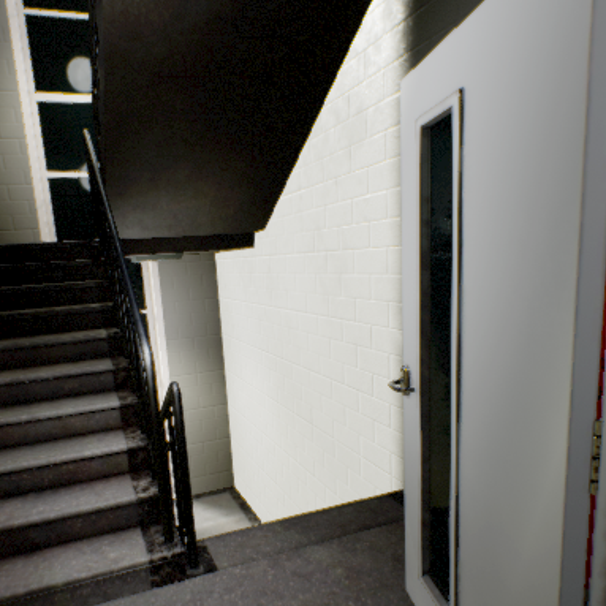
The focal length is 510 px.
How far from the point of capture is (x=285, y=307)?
15.6ft

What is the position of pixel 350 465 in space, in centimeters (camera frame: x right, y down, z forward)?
(36, 128, 385)

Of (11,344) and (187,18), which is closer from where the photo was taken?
(187,18)

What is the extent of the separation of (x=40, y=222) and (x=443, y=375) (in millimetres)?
5588

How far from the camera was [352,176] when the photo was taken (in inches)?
139

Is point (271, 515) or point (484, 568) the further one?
point (271, 515)

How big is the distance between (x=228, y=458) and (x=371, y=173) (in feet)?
16.5

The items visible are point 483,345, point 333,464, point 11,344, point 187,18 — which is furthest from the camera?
point 333,464

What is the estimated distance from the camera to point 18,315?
136 inches

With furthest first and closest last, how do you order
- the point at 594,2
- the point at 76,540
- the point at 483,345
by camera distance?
the point at 76,540 → the point at 483,345 → the point at 594,2

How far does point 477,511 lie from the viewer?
4.96 feet

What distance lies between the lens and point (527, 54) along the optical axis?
48.7 inches

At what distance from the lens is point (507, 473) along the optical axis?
4.42ft

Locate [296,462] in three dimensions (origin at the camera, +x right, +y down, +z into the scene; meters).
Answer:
(-0.07, 1.59, 4.84)

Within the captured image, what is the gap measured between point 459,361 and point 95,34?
11.6ft

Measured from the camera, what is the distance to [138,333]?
7.61 feet

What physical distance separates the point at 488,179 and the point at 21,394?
2873 millimetres

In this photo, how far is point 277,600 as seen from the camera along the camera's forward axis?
6.91ft

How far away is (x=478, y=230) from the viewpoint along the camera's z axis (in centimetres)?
146

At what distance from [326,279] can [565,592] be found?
2975 millimetres

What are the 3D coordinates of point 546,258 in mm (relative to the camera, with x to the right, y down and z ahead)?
(528, -87, 1180)

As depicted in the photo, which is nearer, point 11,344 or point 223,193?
point 11,344

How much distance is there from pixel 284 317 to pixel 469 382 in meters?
3.35
